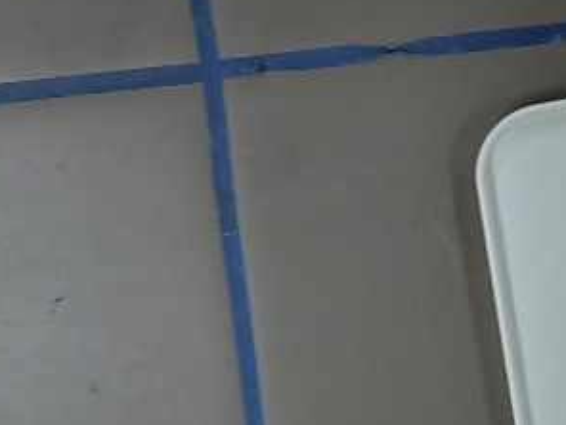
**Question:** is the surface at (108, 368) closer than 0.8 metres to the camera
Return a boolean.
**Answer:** True

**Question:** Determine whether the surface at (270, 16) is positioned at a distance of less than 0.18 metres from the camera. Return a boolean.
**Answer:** False

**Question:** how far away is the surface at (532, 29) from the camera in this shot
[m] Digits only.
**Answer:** 0.43

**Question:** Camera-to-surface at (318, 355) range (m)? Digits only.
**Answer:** 0.48

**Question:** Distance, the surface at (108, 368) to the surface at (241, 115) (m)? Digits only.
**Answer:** 0.15

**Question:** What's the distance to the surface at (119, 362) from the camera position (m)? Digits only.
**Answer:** 0.49

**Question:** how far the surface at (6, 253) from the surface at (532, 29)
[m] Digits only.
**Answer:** 0.29

